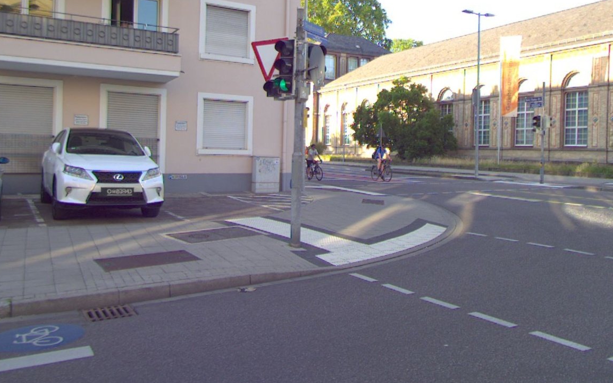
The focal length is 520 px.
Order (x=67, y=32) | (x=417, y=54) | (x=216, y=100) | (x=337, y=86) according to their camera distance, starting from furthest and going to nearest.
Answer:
(x=337, y=86)
(x=417, y=54)
(x=216, y=100)
(x=67, y=32)

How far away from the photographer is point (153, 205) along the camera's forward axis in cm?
1006

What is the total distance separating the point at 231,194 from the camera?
46.7 ft

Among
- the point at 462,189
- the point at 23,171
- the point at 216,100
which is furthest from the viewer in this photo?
the point at 462,189

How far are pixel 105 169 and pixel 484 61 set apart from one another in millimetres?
46149

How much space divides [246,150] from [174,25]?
4076 mm

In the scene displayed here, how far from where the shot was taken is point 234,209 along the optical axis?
1142 centimetres

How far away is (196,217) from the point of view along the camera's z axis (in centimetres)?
999

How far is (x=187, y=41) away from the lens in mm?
14606

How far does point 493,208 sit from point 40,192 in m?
11.1

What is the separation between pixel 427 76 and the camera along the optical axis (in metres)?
55.9

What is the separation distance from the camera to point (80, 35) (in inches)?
479

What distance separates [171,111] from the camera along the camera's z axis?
14.5 meters

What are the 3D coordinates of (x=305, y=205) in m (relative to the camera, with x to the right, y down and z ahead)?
(-0.01, 0.30, 12.40)

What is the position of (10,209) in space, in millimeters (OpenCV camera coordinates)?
(-5783, 322, 10246)

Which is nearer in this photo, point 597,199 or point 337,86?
point 597,199

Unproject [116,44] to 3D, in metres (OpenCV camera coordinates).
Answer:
(-4.64, -3.43, 12.52)

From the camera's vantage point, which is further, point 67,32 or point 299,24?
point 67,32

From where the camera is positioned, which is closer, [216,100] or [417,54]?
[216,100]

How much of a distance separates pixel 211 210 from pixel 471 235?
17.2 ft

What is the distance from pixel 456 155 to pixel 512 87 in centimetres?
739

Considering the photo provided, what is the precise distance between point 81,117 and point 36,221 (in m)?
5.26

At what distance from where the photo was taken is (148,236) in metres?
8.25
